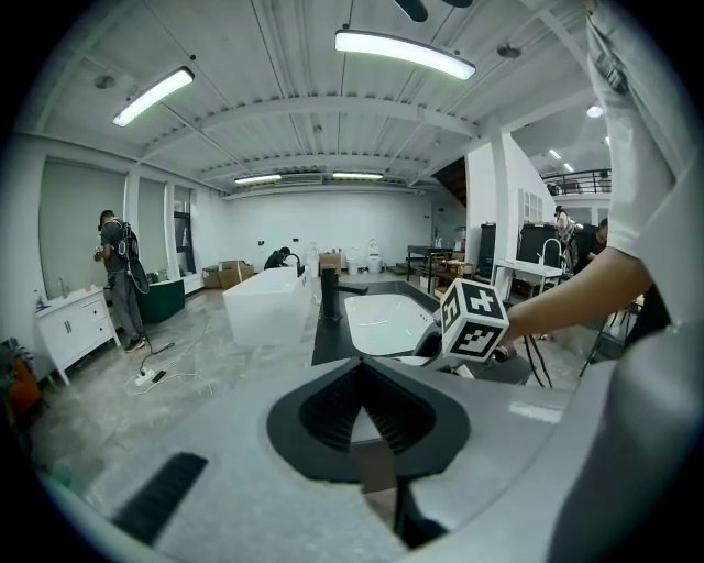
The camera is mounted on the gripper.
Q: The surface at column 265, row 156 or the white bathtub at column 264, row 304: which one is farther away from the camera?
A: surface at column 265, row 156
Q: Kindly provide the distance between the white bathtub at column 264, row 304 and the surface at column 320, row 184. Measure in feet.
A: 14
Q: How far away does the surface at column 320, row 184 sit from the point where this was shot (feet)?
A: 14
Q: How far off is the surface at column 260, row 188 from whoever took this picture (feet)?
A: 14
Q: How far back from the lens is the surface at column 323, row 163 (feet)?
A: 11
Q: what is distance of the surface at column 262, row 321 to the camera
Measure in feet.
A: 5
